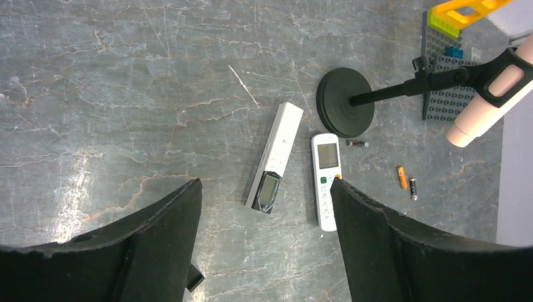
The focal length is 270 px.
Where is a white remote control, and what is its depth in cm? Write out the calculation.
Location: (324, 141)
Opposite edges: (324, 134), (332, 230)
Apparent size = sqrt((332 - 324)^2 + (230 - 134)^2) = 96 px
Physical size ≈ 14.3 cm
Distance = focal length * physical size / apparent size = 270 * 14.3 / 96 = 40.2 cm
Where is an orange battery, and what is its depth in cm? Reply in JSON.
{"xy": [402, 178], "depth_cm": 50.2}
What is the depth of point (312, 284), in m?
0.408
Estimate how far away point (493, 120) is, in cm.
27.5
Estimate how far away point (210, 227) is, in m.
0.340
